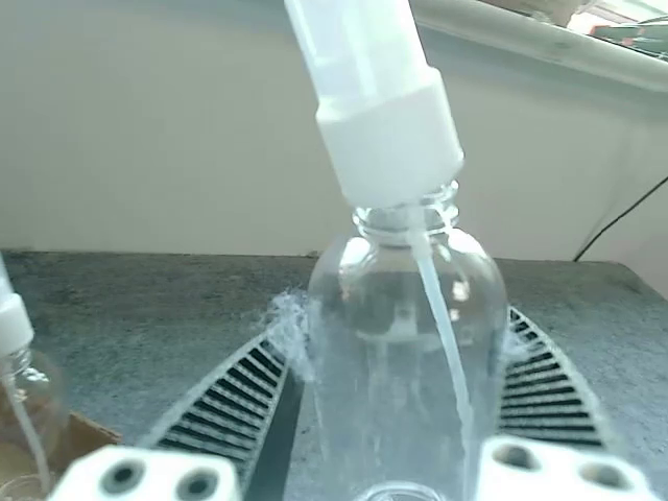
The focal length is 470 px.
What distance separates pixel (241,206) from the camera?
Relative to the camera, pixel (241,206) sits at a depth of 43.6 centimetres.

Pixel (526,163) vs pixel (132,97), which is nearer the lens?
Of pixel (526,163) and pixel (132,97), the shallower in depth is pixel (132,97).

Depth to pixel (481,210), please.
The distance from the camera to pixel (481,210) is 54.4 centimetres.

Camera distance of pixel (51,217)?
From the viewpoint of this photo, pixel (51,217) is 38.3 centimetres away.

Camera distance of pixel (154,277)?
The depth of pixel (154,277) is 42.4 centimetres.

Compute the depth of pixel (589,314) in camera coordinates.
In camera coordinates, pixel (589,314) has a depth of 56.2 centimetres.

How far is it from pixel (132,97) over to pixel (526,163)?
Pixel (132,97) and pixel (526,163) sit about 40.7 centimetres from each other.

